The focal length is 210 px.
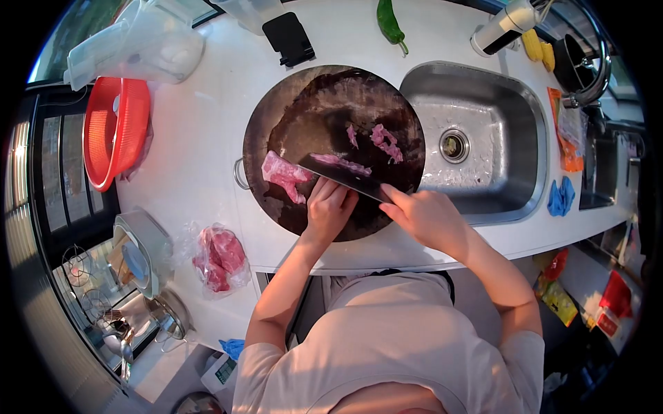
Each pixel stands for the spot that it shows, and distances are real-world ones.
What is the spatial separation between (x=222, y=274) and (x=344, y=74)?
542 mm

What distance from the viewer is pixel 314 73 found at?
33.1cm

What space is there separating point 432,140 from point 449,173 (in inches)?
4.63

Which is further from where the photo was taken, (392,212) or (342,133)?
(342,133)

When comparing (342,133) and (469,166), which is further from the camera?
(469,166)

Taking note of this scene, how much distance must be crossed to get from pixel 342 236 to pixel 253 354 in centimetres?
26.9

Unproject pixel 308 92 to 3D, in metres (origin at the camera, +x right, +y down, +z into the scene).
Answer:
(-0.043, -0.204, 0.341)

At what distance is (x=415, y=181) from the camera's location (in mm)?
363

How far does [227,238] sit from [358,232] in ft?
1.000

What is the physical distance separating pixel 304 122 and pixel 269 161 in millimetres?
94

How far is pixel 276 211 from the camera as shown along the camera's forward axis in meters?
0.410

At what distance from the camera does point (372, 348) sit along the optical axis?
0.645 feet

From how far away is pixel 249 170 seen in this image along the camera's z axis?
393mm

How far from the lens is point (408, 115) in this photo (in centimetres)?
33.3

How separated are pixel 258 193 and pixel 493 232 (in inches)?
20.88

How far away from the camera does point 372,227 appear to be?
392mm

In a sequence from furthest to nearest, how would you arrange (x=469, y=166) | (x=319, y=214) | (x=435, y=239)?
(x=469, y=166) → (x=319, y=214) → (x=435, y=239)

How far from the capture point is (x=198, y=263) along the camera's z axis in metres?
0.441

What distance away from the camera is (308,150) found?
369mm

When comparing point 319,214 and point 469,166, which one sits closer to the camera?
point 319,214

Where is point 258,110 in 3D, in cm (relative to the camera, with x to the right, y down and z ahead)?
(-14.1, -18.2, 36.1)

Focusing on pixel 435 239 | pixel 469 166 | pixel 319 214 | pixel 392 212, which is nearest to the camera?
pixel 435 239

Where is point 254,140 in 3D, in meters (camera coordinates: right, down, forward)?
(-0.150, -0.126, 0.377)
